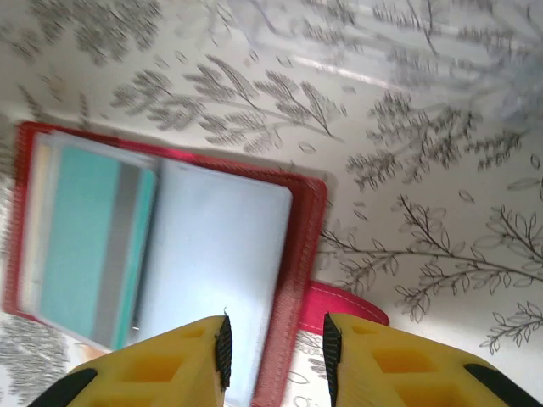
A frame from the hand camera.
From the viewpoint of this photo, the surface at (182, 147) is 0.150 m away.
From the viewpoint of this photo, the surface at (117, 295) is 0.154 m away.
From the viewpoint of this photo, the surface at (368, 254) is 0.129 m away.
From the viewpoint of this photo, the surface at (456, 109) is 0.117 m away.
From the viewpoint of this photo, the surface at (86, 369) is 0.064 m away.
From the viewpoint of this photo, the surface at (457, 310) is 0.121 m away.
The distance from the camera to the surface at (282, 177) comes out to 0.136 m.
